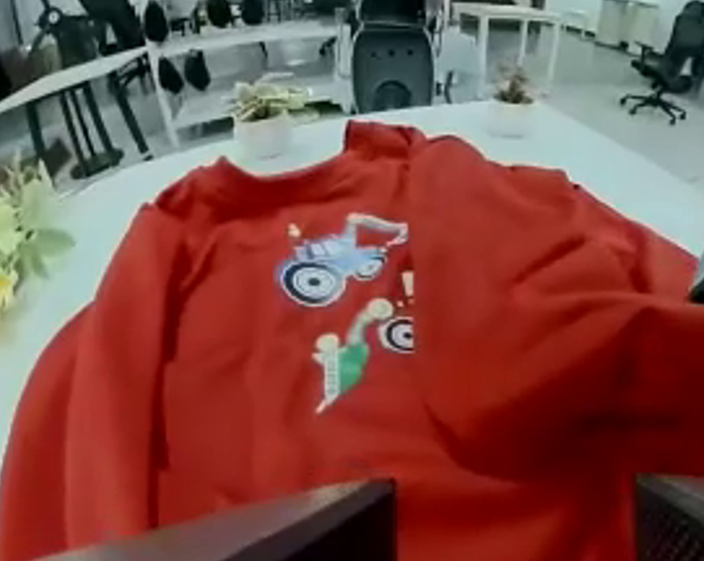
What's the distance to the point at column 222, row 333 from the camera position?
9.5 in.

how far away is the point at column 500, row 136 from the camera in this shot
17.2 in.

The point at column 196, row 58 is how far from the point at column 476, row 154?
109.9 in.

I'd like the distance from the camera to the point at column 320, row 92.
115.5 in.

If I'm looking through this camera, how far away is the point at column 211, row 11?
90.6 in.

What distance separates the point at column 476, row 154 from the camera?
12.7 in.

Estimate the camera's range to the point at column 196, row 58.
98.5 in.

How much distance separates the camera from the point at column 367, row 338?
8.8 in.

